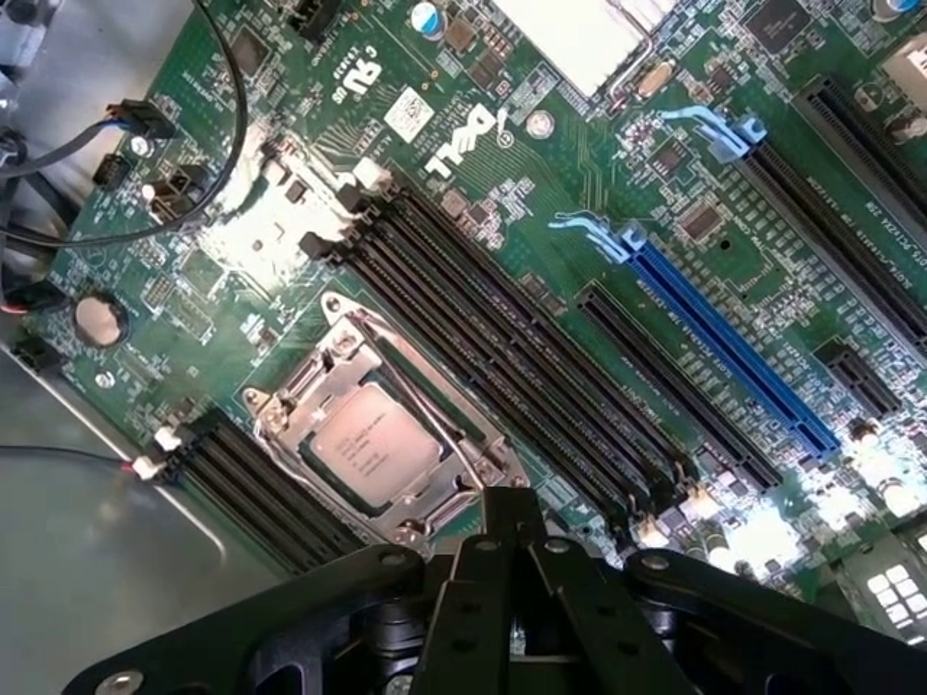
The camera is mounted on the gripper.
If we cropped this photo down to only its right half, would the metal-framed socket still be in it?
no

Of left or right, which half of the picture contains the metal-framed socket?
left

